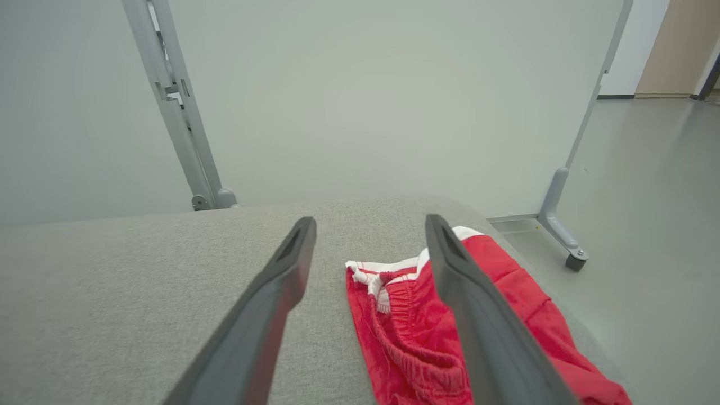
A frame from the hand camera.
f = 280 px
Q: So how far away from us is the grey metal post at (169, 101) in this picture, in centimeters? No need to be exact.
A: Somewhere near 57 cm.
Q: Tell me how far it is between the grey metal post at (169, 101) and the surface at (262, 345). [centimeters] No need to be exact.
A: Close to 68 cm.
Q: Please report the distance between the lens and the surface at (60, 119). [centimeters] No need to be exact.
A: Roughly 55 cm.
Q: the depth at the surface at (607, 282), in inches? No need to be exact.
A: About 28 in.
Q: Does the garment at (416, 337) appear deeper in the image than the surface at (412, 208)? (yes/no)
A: No.
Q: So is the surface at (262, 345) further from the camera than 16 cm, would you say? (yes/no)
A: No.
